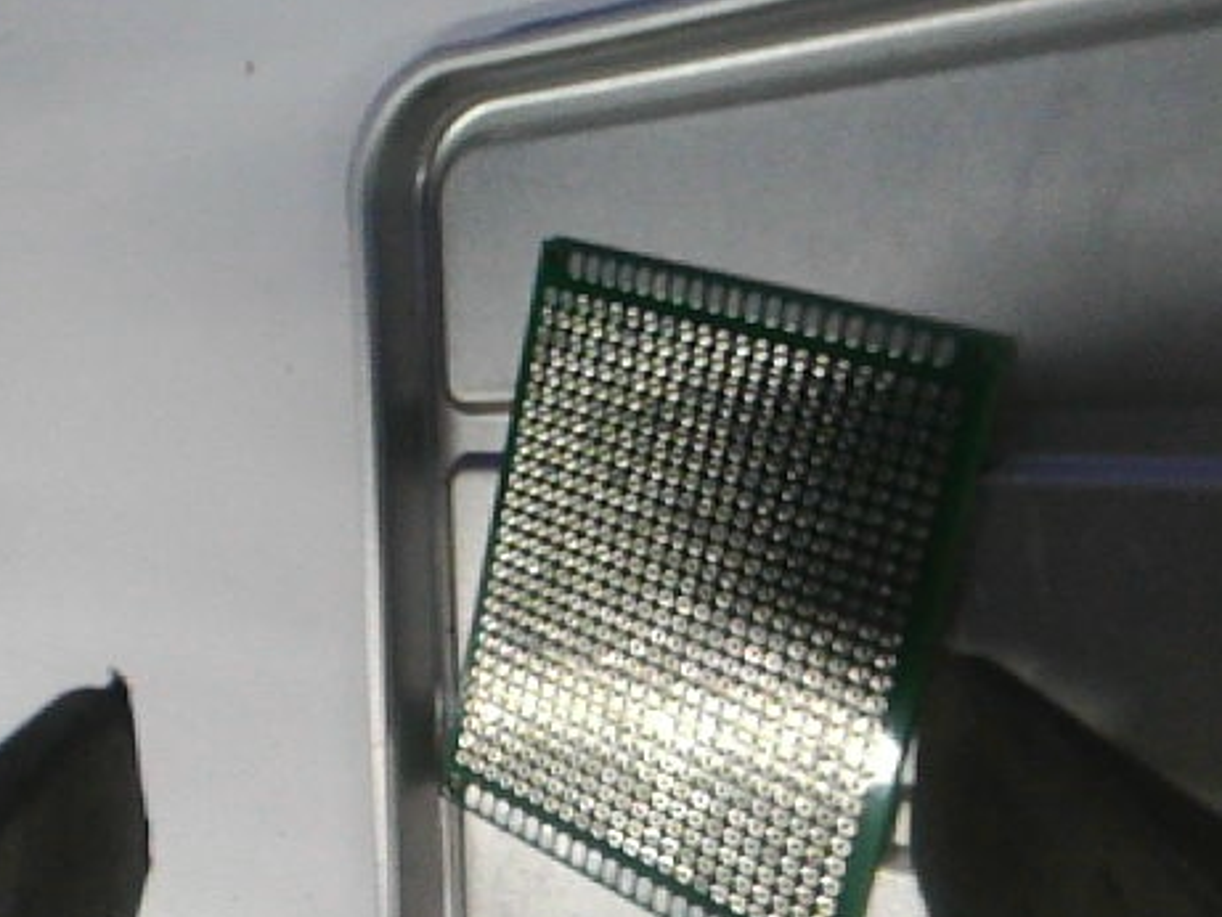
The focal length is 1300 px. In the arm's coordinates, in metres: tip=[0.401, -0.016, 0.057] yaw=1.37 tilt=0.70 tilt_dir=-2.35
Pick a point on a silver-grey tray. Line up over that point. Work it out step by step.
Silver-grey tray: at (1058, 125)
Spot straight below the gripper: (760, 677)
Error right in the image ≈ 0.034 m
Error up in the image ≈ 0.060 m
Image right, in the arm's axes = (cos(yaw), sin(yaw)) = (cos(1.37), sin(1.37)) = (0.199, 0.980)
Image up, in the arm's axes = (-sin(yaw), cos(yaw)) = (-0.980, 0.199)
Move = error right * image right + error up * image up = 0.034 * (0.199, 0.980) + 0.060 * (-0.980, 0.199) = (-0.052, 0.045) m
Target = tip + move = (0.401, -0.016) + (-0.052, 0.045) = (0.349, 0.029) m
Distance to move = sqrt((-0.052)^2 + 0.045^2) = 0.069 m
Lined up to begin with (within 0.02 m)? 0.069 >= 0.02, so no
